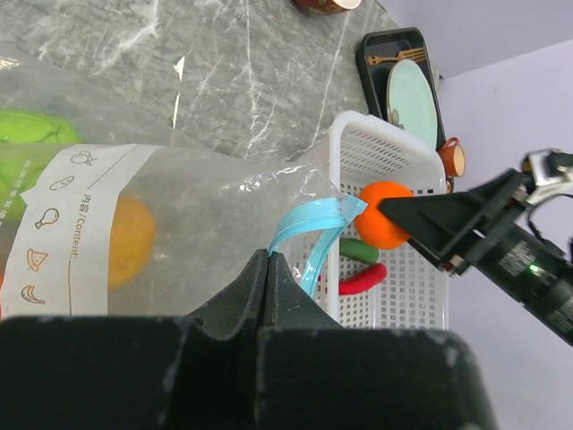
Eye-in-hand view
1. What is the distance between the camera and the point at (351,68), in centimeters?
54.1 cm
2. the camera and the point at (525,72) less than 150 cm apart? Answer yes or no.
yes
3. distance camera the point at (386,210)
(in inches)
13.7 in
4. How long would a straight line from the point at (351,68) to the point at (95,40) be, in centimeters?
37.4 cm
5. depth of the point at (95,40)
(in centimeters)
28.5 cm
